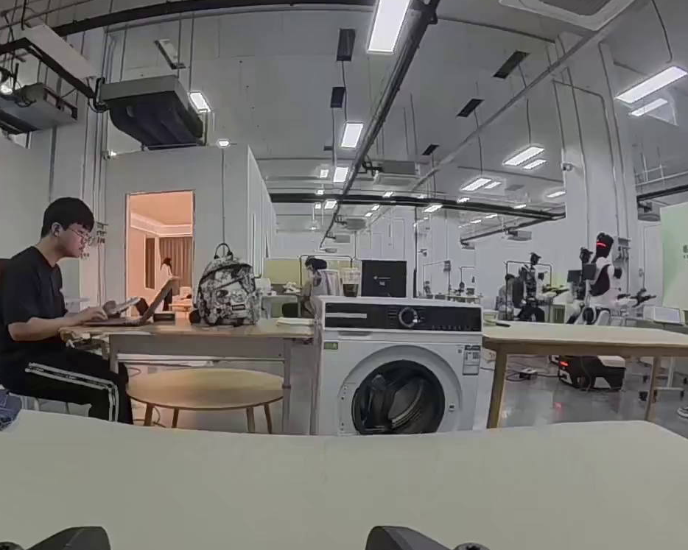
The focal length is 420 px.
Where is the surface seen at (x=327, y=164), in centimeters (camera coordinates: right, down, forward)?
(-28.4, -236.7, 891.7)

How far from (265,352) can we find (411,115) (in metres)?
8.687

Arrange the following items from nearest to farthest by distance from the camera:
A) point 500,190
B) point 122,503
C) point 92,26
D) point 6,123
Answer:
point 122,503, point 92,26, point 6,123, point 500,190

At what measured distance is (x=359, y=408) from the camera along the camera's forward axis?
4.792ft

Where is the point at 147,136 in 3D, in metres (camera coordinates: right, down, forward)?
(-2.731, -2.134, 5.516)

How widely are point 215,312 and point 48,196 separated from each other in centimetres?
537.9

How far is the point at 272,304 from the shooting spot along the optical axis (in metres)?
6.465

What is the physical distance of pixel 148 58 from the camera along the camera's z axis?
640.3cm

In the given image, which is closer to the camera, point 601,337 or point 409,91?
point 601,337

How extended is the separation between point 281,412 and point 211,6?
12.577 feet

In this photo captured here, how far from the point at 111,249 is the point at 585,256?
6.843 meters

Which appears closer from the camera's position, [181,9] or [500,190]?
[181,9]

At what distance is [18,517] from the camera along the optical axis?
1.226ft

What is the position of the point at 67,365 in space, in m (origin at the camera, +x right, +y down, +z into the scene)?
(-1.085, 0.339, 1.376)

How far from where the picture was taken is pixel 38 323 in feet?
4.159

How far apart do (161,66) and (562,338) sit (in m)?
7.751

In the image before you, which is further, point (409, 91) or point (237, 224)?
point (409, 91)

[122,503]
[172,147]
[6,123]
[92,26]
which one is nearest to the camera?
[122,503]

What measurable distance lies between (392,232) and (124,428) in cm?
808.8

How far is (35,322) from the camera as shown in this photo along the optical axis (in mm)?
1256

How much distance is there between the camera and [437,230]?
8.576 m

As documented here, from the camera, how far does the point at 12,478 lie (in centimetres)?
46.6

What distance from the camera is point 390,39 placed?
13.241ft
